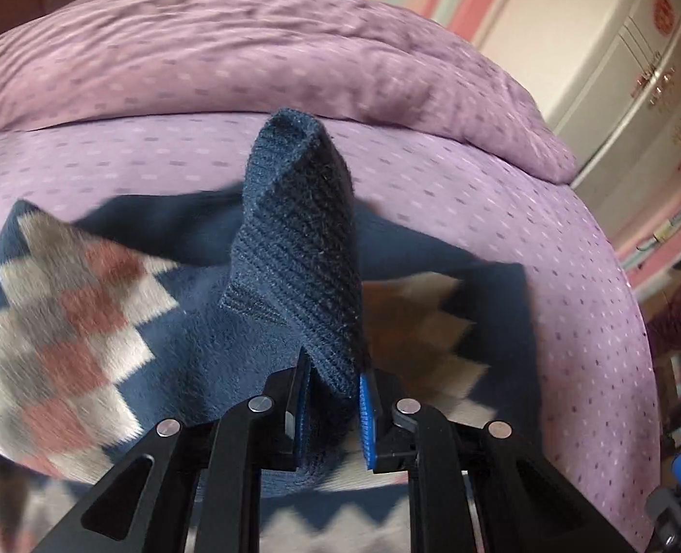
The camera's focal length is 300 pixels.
For this image, determine the depth of the lilac dotted bed sheet located at x=552, y=280. (in centimetres) No need to be exact. Return JSON. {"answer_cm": 37}
Say which is nearer to the lens: point x=203, y=363 or point x=439, y=174. Return JSON. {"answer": "point x=203, y=363"}
What's the spatial distance between point x=162, y=496 and point x=201, y=332? (in centimetres) No need to be exact. Return JSON. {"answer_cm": 12}
I wonder if the rumpled purple duvet located at x=236, y=61 is further away from the camera than point x=529, y=370. Return JSON. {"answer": true}
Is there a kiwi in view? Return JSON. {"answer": false}
